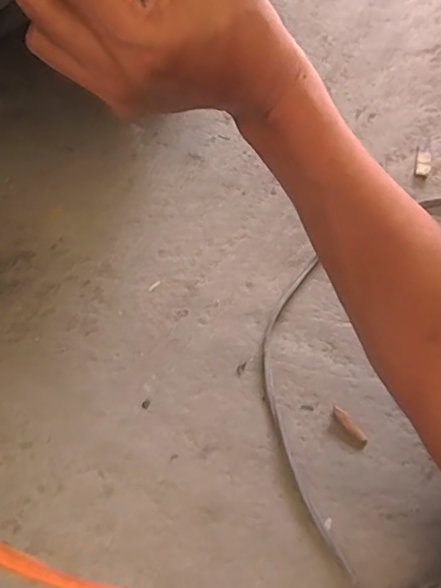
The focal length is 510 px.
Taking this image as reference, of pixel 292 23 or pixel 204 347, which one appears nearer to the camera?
pixel 204 347

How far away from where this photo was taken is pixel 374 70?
0.76 metres

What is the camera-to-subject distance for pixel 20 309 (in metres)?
0.65

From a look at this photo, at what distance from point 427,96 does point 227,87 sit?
2.022 ft

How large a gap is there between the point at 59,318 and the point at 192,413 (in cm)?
20.4

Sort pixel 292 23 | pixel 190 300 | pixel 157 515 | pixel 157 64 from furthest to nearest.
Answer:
pixel 292 23 → pixel 190 300 → pixel 157 515 → pixel 157 64

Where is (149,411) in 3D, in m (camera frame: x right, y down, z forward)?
(-0.083, 0.140, 0.624)

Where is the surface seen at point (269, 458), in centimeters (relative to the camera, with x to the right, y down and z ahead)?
(6.0, 19.3, 60.6)

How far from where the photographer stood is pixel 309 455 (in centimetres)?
60.6

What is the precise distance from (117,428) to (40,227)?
0.28 metres

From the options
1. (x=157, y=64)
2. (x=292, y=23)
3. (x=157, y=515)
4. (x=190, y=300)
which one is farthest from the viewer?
(x=292, y=23)

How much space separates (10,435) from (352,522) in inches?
15.94

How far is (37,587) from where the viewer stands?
57.3 centimetres

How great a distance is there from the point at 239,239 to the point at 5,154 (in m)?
0.35

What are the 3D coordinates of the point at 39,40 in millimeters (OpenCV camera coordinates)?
(-85, -120, 242)

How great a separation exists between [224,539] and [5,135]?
1.992 ft

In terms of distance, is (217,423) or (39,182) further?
(39,182)

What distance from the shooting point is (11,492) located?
59.7 cm

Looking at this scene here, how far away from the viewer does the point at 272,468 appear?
0.60 m

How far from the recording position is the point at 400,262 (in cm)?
26.9

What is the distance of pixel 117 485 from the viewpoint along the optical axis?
1.960ft

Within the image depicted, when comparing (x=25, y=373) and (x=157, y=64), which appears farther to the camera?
(x=25, y=373)

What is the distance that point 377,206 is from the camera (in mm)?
268
